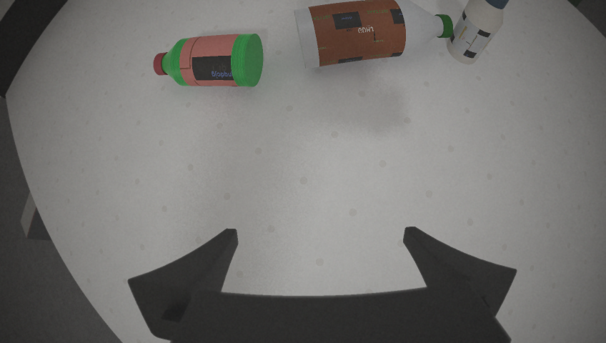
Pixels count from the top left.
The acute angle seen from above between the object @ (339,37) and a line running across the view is 9 degrees.
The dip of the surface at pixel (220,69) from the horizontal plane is 55 degrees.
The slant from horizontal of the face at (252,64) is 90 degrees.
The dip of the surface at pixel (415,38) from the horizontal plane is 65 degrees.
